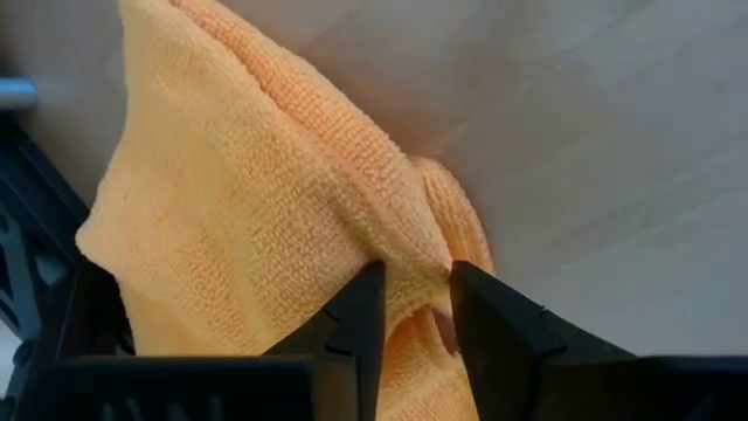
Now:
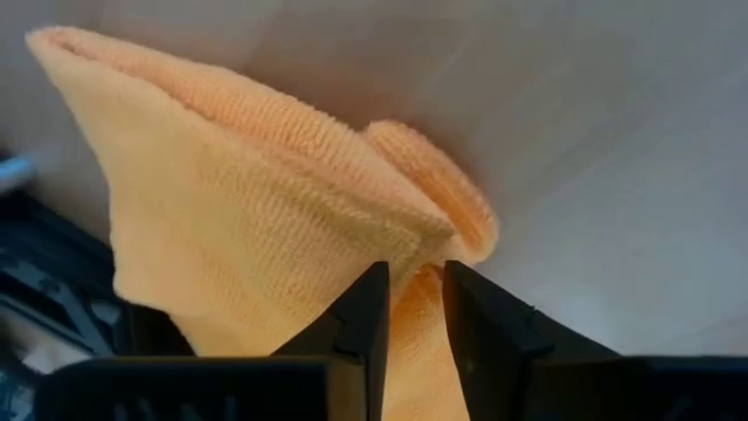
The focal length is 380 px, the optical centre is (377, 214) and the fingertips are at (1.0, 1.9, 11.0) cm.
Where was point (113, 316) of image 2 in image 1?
[55, 275]
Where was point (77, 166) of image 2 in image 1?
[85, 109]
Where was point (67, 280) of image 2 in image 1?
[20, 220]
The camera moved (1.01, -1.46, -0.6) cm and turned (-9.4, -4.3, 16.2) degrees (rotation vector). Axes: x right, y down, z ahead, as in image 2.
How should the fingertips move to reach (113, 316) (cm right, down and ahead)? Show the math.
In image 1: (55, 275)
Lens distortion: small
Without the rotation = (55, 275) rotated by (9.4, 4.3, -16.2) degrees = (128, 287)
Disparity in y = 287 − 316 = -29 px
Pixels from centre = 287 − 214 = 73 px
Depth = (focal length × move down − pixels from centre × move ahead) ÷ disparity = (380 × (-1.46) − 73 × (-0.6)) ÷ (-29) = (-554.8 − (-43.8)) ÷ (-29) = -511 ÷ (-29) = 17.6 cm
Right of the camera ≈ -12.4 cm
Down from the camera ≈ 4.8 cm
From the fingertips = (right, down, depth) − fingertips = (-12.4, 4.8, 17.6) − (1.0, 1.9, 11.0) = (-13.4, 2.9, 6.6) cm
Between the fingers? no
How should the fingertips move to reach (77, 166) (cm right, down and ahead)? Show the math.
In image 1: (85, 109)
Lens distortion: small
Without the rotation = (85, 109) rotated by (9.4, 4.3, -16.2) degrees = (92, 130)
Disparity in y = 130 − 166 = -36 px
Pixels from centre = 130 − 214 = -84 px
Depth = (focal length × move down − pixels from centre × move ahead) ÷ disparity = (380 × (-1.46) − (-84) × (-0.6)) ÷ (-36) = (-554.8 − 50.4) ÷ (-36) = -605.2 ÷ (-36) = 16.8 cm
Right of the camera ≈ -13.5 cm
Down from the camera ≈ -2.1 cm
From the fingertips = (right, down, depth) − fingertips = (-13.5, -2.1, 16.8) − (1.0, 1.9, 11.0) = (-14.5, -4.0, 5.8) cm
Between the fingers? no
